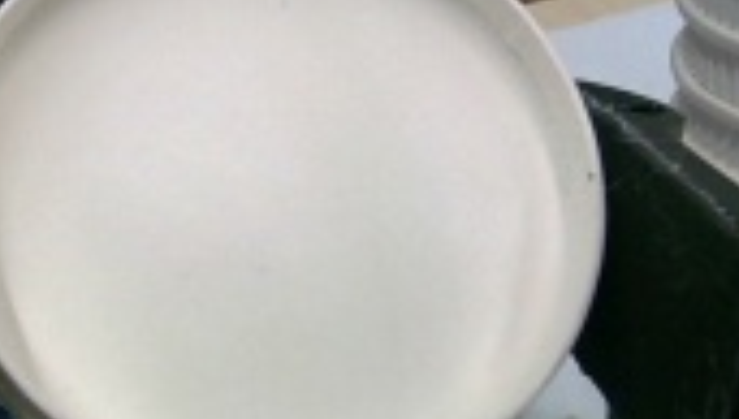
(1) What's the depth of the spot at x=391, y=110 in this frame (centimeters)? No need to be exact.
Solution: About 10 cm
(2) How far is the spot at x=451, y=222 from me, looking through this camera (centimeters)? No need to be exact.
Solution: About 10 cm
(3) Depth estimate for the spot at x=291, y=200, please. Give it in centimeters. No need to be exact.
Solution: About 9 cm
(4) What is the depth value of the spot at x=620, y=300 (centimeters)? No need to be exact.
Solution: About 10 cm
